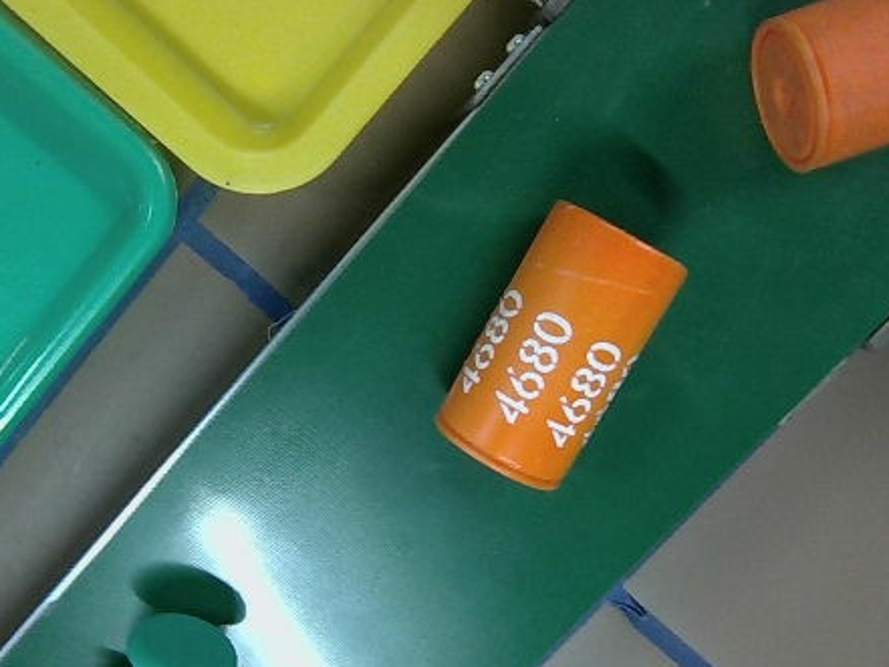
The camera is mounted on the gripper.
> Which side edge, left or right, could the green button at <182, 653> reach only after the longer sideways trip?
right
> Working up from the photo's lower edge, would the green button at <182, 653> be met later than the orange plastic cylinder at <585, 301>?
no
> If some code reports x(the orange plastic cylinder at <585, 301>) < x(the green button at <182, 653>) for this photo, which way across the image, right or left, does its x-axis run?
left
